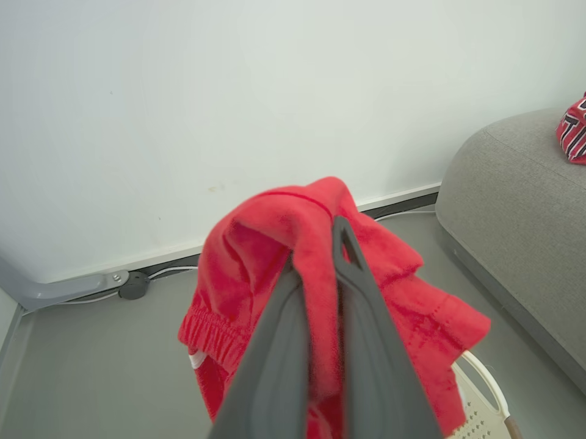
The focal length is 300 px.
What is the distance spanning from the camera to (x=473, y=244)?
508 mm

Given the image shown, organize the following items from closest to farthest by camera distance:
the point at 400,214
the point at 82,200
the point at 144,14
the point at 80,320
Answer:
the point at 144,14 < the point at 82,200 < the point at 80,320 < the point at 400,214

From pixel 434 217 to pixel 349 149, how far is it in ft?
1.013

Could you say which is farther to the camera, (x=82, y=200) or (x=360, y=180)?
(x=360, y=180)

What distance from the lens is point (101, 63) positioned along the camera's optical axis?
15.12 inches

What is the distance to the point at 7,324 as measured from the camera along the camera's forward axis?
1.584ft

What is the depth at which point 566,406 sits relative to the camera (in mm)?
403

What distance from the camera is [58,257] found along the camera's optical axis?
1.759 feet

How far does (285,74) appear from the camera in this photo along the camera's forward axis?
1.519ft

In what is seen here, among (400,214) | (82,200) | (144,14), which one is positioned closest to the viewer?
(144,14)

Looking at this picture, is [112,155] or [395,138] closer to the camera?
[112,155]

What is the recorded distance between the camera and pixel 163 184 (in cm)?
51.9

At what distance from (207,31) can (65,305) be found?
0.560 m

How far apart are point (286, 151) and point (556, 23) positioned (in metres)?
0.606

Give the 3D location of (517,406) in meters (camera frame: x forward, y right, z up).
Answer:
(0.415, 0.336, -0.282)

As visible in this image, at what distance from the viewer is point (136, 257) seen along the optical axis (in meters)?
0.590

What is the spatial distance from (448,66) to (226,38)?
16.21 inches

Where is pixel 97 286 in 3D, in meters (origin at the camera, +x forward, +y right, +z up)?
(0.551, -0.348, -0.119)

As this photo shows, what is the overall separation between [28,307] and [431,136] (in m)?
0.838

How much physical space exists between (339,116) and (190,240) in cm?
37.7

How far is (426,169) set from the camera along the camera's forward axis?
2.293 feet

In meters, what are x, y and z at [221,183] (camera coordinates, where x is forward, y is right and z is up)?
(0.554, -0.129, 0.065)

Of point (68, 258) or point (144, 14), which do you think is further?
point (68, 258)
